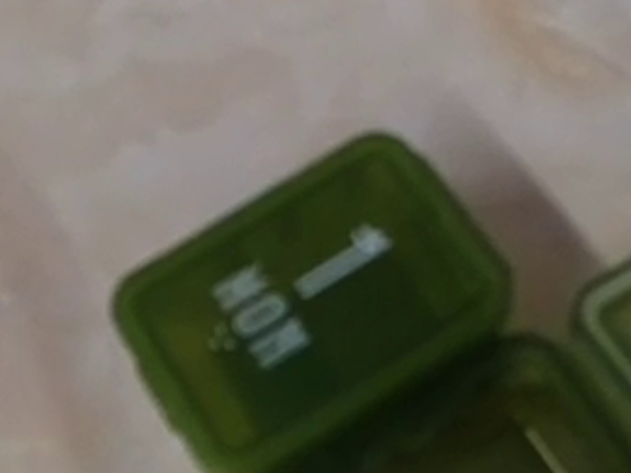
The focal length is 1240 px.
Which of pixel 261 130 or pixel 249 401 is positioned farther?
pixel 261 130

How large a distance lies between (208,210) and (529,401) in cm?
5.3

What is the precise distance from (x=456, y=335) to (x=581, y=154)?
0.149 feet

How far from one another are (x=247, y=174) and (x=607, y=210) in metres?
0.05

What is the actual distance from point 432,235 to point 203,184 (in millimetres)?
45

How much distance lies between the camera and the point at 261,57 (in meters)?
0.18

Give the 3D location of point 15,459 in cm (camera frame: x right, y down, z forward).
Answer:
(-3.9, 2.9, 15.9)

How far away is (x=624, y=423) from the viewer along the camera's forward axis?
0.14 meters

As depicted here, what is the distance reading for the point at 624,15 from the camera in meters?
0.18

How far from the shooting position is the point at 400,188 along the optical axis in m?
0.14

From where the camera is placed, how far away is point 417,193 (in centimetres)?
14.2

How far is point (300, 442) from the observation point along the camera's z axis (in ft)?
0.43

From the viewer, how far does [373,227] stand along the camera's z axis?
5.53 inches

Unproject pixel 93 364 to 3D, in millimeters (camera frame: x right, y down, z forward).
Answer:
(-29, 17, 163)

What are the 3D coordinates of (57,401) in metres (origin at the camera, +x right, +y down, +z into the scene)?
(-0.034, 0.022, 0.162)

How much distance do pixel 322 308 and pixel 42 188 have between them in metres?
0.06

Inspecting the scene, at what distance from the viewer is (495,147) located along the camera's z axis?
6.72 inches

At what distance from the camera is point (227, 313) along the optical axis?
138 mm

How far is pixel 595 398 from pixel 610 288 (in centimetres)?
1.4
